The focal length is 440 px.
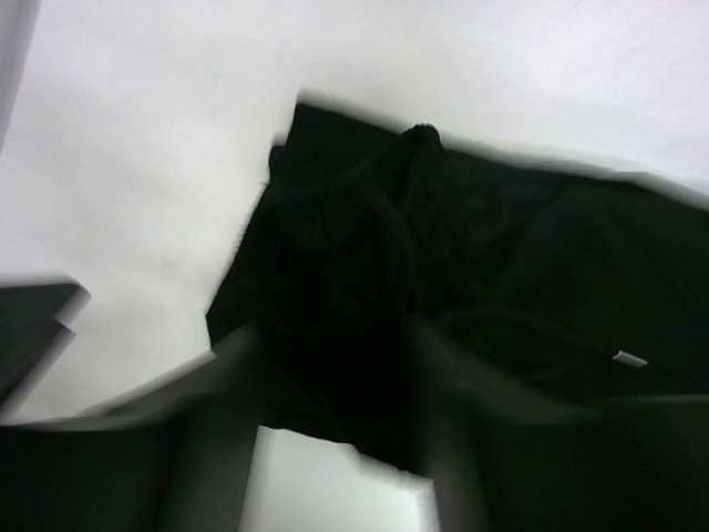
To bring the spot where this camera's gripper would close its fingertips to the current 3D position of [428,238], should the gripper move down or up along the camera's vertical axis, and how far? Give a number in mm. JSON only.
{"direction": "up", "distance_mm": 36}

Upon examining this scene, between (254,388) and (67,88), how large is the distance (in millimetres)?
380

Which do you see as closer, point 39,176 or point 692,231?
point 692,231

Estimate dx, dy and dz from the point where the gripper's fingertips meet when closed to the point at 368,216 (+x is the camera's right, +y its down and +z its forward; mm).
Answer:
(13, -49, 113)

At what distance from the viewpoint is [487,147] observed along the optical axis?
288mm

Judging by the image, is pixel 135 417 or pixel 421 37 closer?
pixel 135 417

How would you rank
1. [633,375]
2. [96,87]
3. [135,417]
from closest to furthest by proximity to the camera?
[135,417] < [633,375] < [96,87]

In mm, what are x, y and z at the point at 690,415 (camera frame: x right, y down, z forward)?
(25, 11, 31)

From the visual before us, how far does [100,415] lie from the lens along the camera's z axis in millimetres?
70

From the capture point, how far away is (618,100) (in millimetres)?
274

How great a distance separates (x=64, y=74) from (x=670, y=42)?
456mm

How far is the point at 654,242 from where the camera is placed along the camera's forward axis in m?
0.262

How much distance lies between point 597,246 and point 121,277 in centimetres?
34.6

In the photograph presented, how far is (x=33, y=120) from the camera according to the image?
36.8 cm

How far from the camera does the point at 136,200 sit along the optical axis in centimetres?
34.0

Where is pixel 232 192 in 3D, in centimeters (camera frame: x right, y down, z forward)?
(-9.2, -5.5, 32.3)

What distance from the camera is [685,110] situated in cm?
26.6

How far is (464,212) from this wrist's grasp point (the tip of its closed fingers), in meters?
0.157

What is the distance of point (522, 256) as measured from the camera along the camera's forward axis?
272 mm

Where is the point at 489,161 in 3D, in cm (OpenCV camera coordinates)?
(8.9, -7.0, 28.6)

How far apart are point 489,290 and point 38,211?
1.212 feet

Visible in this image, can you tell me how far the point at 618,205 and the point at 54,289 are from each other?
1.022 feet

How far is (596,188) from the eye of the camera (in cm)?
27.1

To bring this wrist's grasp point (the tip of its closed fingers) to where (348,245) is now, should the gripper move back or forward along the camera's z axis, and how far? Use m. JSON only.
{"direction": "forward", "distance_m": 0.118}

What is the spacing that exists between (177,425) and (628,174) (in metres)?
0.300

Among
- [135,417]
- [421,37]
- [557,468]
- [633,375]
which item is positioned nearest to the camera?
[557,468]

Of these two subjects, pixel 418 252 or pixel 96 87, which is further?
pixel 96 87
